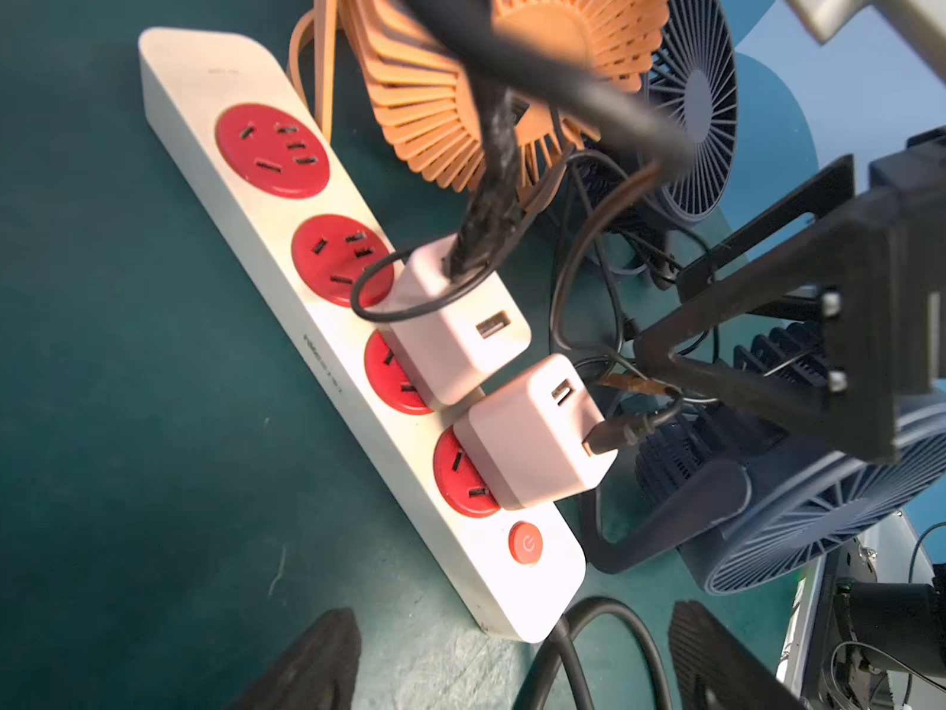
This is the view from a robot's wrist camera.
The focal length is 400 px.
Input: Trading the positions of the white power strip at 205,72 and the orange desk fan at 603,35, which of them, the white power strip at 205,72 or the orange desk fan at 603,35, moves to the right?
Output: the white power strip
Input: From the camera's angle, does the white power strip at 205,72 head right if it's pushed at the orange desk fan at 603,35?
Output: yes
